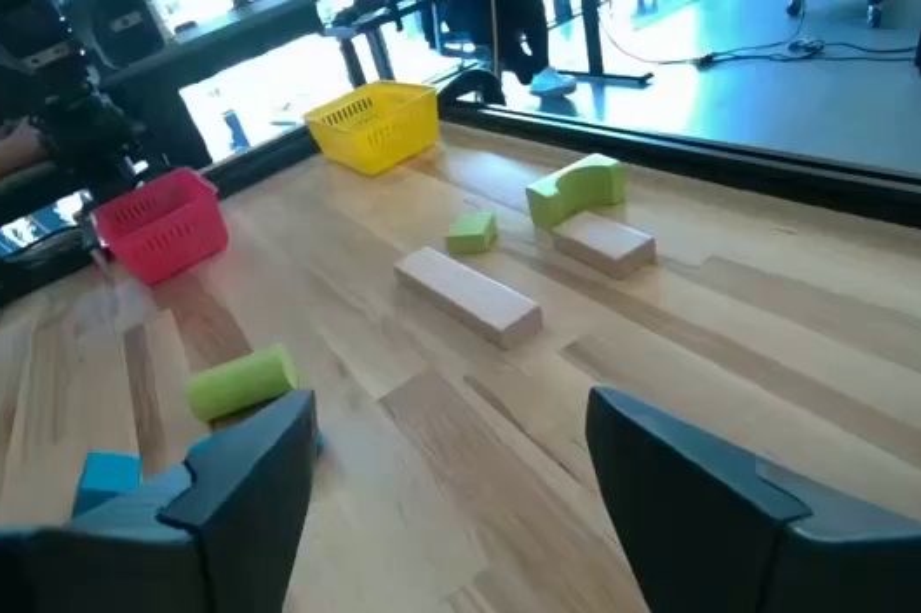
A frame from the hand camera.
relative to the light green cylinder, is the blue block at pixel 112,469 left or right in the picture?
Left.

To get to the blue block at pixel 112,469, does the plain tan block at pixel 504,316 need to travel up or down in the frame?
Down.

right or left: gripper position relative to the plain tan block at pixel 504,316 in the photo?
Left.

